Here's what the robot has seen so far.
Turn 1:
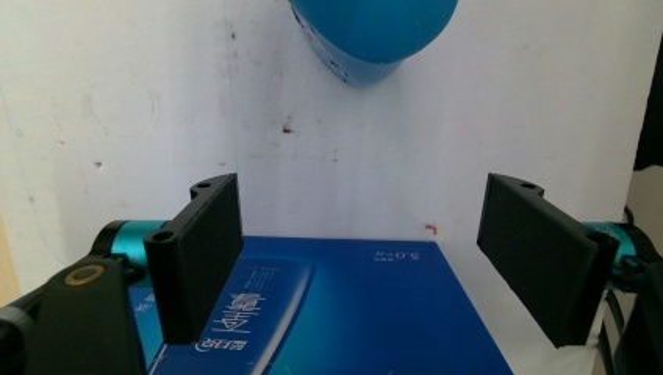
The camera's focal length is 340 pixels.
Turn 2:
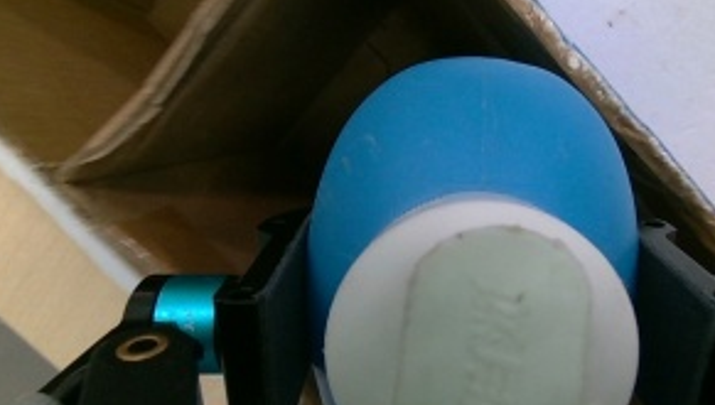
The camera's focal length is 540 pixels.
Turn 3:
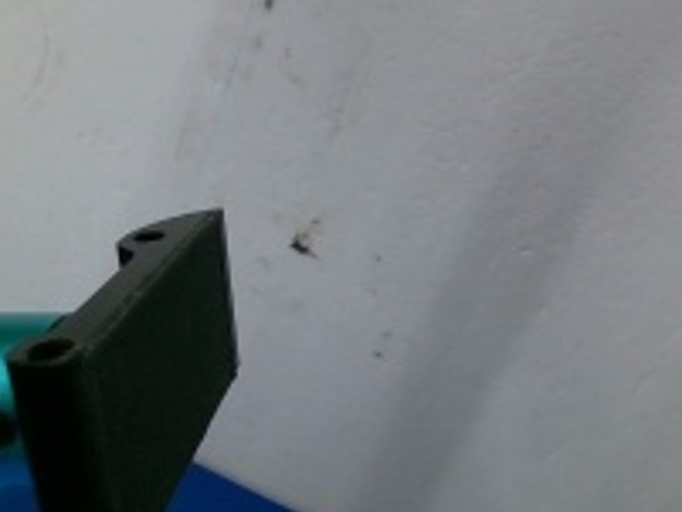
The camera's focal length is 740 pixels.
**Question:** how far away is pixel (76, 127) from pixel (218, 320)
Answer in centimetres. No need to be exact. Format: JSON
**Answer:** {"result_cm": 17}

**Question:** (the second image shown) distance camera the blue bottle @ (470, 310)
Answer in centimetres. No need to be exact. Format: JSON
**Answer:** {"result_cm": 7}

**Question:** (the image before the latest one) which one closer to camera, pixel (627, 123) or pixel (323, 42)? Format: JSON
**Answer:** {"result": "pixel (627, 123)"}

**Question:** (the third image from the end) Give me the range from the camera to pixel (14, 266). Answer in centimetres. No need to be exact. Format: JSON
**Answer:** {"result_cm": 29}

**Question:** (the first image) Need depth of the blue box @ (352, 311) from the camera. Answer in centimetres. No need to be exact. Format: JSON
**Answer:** {"result_cm": 18}

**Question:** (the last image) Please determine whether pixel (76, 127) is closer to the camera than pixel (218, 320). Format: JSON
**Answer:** {"result": false}

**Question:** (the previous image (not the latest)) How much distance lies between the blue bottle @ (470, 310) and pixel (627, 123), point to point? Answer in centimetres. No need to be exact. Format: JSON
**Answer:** {"result_cm": 5}

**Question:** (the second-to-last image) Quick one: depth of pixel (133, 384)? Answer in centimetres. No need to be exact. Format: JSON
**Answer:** {"result_cm": 7}

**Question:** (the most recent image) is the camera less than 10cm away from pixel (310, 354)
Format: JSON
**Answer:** {"result": false}

